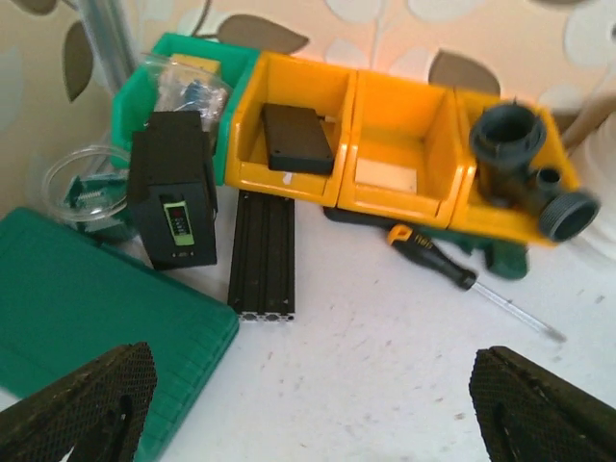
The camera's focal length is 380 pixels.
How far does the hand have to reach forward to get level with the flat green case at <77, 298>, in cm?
16.2
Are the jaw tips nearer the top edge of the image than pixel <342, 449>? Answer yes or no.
Yes
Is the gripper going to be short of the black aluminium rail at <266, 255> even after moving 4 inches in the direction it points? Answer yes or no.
Yes
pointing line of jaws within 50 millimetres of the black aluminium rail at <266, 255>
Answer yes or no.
No
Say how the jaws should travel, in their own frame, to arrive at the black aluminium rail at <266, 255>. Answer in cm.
left by 4.9; down by 10.1; forward by 24.5
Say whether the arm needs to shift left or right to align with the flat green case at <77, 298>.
left
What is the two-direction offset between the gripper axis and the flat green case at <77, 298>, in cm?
left by 18.3; down by 9.5
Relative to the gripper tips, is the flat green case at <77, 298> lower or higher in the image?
Higher
